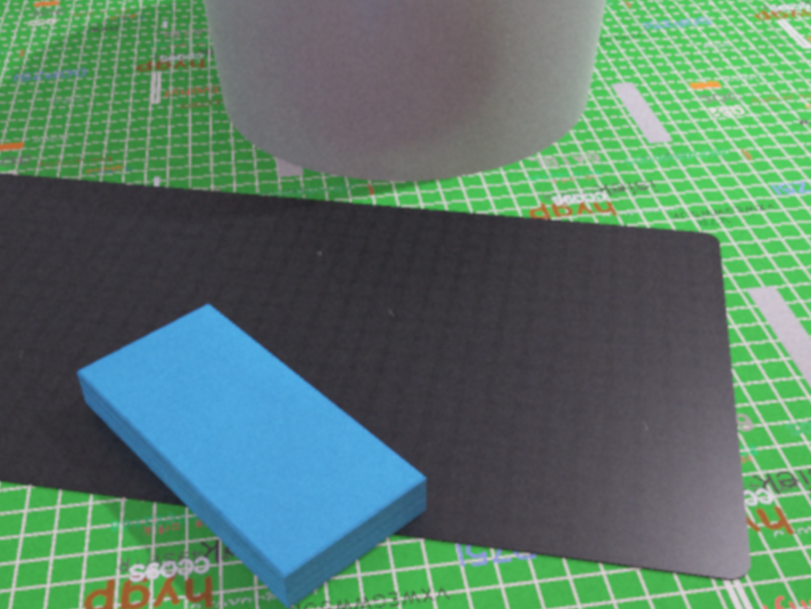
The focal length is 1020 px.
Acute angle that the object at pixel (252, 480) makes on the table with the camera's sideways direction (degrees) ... 47
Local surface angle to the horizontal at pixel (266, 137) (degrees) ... 87
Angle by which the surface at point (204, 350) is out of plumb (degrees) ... 90
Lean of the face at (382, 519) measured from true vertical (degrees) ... 1
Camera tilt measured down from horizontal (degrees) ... 38
